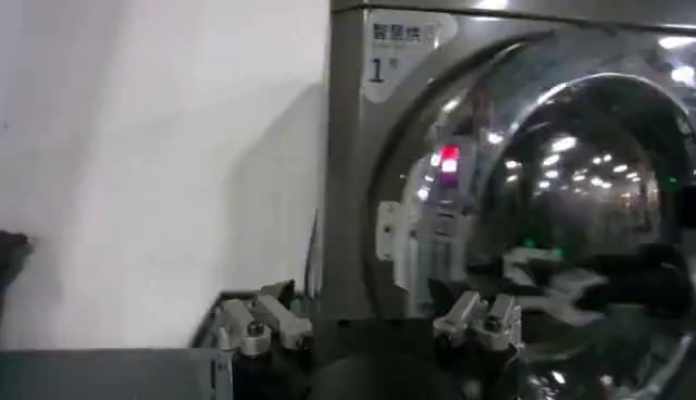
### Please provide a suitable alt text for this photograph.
A robotic gripper is positioned in front of a grey machine with a round, reflective door beside a white wall.

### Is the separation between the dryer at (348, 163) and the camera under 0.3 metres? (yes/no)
no

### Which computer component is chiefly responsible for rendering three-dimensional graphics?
The graphics processing unit (GPU)

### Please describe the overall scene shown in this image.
A large grey appliance with a glossy circular door stands on the right, bearing a pale label with dark characters, and a plain white surface fills much of the left. Metallic gripper parts appear along the bottom edge. Numerous bright lights are reflected in the door.

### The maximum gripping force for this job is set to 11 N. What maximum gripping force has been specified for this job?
11 N

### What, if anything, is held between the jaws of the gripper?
Nothing visible

